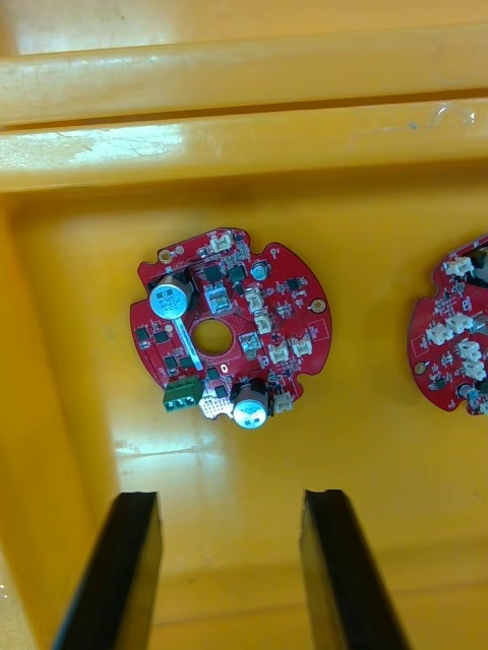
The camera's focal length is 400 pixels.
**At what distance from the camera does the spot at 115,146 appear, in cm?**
About 10.4 cm from the camera.

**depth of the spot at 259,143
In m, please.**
The spot at 259,143 sits about 0.106 m away.

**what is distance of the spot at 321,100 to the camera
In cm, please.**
Maybe 10.4 cm.

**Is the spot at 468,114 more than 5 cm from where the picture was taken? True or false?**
True

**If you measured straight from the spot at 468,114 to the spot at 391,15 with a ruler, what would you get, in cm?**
~7.7 cm

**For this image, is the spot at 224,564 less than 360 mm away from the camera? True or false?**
True

